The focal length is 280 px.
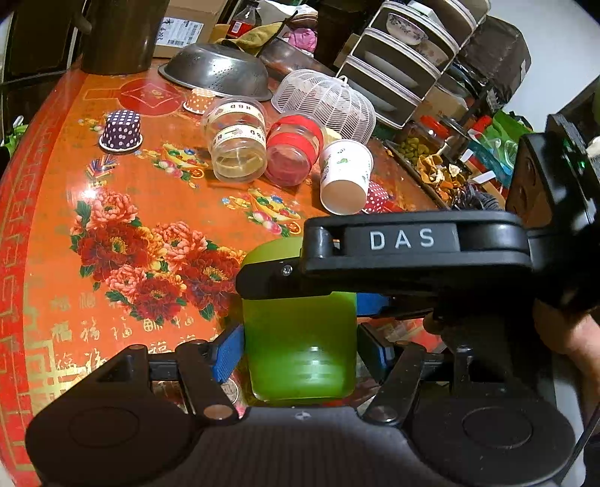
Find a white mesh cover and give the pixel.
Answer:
(326, 103)

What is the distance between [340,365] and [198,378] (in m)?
0.076

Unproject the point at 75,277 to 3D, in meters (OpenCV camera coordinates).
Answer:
(-0.151, 0.008, 0.143)

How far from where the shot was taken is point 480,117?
910 millimetres

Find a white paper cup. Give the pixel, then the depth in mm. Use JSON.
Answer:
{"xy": [345, 176], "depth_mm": 285}

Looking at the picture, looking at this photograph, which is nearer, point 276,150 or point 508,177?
point 276,150

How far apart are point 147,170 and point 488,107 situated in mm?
1252

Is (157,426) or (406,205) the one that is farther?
(406,205)

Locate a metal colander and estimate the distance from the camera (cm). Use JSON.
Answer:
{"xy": [218, 71], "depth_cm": 39.8}

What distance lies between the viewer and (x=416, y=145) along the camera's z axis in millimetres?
593

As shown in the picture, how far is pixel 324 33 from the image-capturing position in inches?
40.08

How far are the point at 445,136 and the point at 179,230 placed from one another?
64.8 cm

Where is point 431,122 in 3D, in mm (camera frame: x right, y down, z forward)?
(315, -345, 557)

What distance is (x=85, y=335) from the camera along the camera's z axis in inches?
5.02

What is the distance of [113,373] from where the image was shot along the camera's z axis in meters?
0.073

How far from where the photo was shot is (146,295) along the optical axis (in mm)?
165

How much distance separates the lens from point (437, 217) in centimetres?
7.4

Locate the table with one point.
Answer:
(56,225)

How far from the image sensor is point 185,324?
16.7 cm

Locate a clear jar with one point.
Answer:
(234,144)

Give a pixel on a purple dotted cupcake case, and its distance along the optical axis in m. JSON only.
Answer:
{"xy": [122, 129], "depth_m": 0.210}

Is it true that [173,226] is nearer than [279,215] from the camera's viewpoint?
Yes
